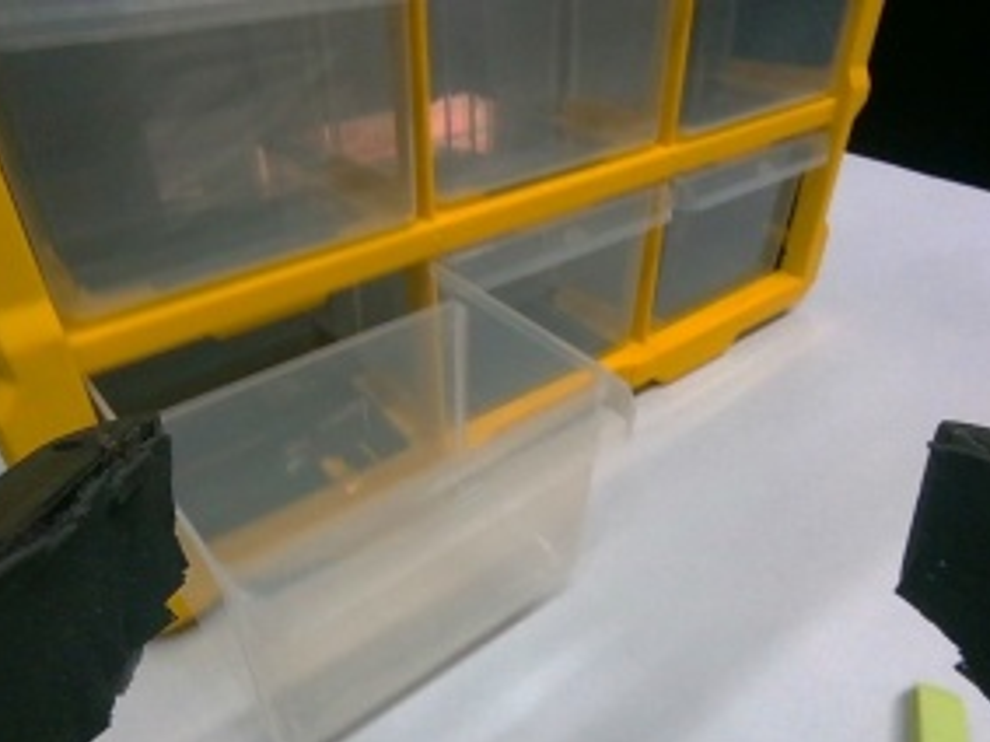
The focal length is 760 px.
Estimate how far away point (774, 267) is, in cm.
42.8
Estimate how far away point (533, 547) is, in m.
0.244
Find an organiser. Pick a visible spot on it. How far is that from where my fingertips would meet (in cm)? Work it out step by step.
Where the fingertips would meet: at (533, 470), depth ≈ 11.4 cm
Organiser: at (197, 124), depth ≈ 19.8 cm
Ahead = object depth − fingertip depth = 19.8 − 11.4 = 8.4 cm
Right of the fingertips ≈ -8.1 cm
Down from the fingertips ≈ -8.5 cm
Straight-line distance = √(ahead² + right² + down²) = √(8.4² + (-8.1)² + (-8.5)²) = 14.4 cm
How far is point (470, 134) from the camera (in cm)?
25.5
